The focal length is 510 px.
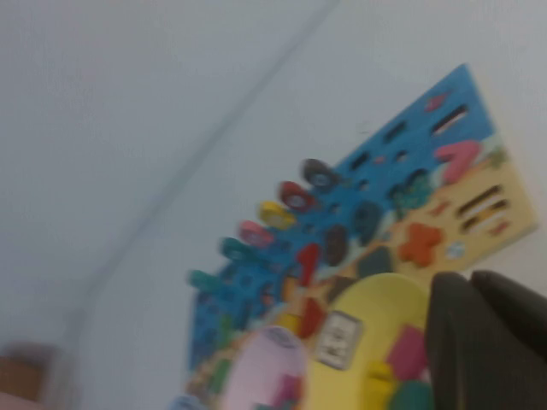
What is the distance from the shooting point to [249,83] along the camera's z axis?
747mm

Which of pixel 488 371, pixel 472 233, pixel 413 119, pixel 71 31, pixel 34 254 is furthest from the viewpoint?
pixel 34 254

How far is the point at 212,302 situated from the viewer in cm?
60.3

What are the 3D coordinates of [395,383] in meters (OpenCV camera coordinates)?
(0.077, 0.104, 0.313)

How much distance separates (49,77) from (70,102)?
4.4 centimetres

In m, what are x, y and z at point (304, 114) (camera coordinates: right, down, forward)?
(0.045, -0.115, 0.615)

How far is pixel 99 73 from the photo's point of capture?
2.380 feet

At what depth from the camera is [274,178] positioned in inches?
23.88

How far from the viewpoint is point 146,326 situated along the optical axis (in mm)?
753

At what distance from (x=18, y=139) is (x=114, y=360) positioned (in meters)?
0.367

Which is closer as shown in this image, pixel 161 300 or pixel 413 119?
pixel 413 119

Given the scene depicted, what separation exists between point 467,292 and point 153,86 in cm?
70.0

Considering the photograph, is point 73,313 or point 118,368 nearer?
point 118,368

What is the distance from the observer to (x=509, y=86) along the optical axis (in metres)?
0.348

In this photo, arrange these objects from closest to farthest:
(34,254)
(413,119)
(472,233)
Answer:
(472,233)
(413,119)
(34,254)

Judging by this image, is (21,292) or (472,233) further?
(21,292)

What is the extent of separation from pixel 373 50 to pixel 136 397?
51.0 cm

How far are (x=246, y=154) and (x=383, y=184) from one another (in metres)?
0.326

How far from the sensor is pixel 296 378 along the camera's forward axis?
1.319ft

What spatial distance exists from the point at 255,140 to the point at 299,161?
15.7 cm

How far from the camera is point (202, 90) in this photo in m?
0.751

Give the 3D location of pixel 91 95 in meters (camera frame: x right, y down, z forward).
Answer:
(-0.251, -0.166, 0.744)

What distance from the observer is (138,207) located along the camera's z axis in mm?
881
